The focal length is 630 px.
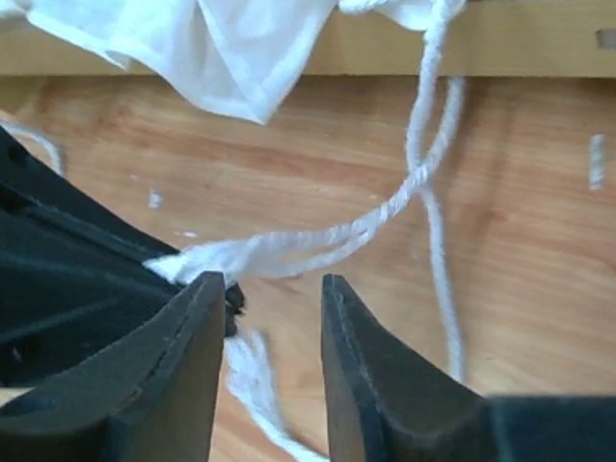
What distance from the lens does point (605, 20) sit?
20.1 cm

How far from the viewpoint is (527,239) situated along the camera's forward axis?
0.278 m

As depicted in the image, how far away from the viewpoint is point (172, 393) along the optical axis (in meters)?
0.085

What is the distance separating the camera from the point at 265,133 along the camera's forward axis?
0.369 metres

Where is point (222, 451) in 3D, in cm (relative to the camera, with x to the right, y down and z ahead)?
(-4.2, 10.9, 31.6)

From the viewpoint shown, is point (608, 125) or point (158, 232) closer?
point (608, 125)

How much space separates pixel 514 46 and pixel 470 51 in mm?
18

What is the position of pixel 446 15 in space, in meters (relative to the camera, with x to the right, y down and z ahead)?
(0.042, -0.066, 0.191)

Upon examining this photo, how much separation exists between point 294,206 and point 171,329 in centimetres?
24.0

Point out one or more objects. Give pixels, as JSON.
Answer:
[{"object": "string", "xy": [417, 148]}]

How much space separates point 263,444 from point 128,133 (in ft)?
0.759

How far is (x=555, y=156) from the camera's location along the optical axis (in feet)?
0.930

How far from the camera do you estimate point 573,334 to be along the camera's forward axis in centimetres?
25.7

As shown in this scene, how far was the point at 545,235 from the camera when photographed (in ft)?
0.901

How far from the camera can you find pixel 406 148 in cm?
32.1

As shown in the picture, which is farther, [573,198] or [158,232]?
[158,232]

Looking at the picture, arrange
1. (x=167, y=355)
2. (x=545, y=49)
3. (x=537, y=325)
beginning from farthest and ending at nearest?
1. (x=537, y=325)
2. (x=545, y=49)
3. (x=167, y=355)

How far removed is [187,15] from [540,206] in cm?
17.3
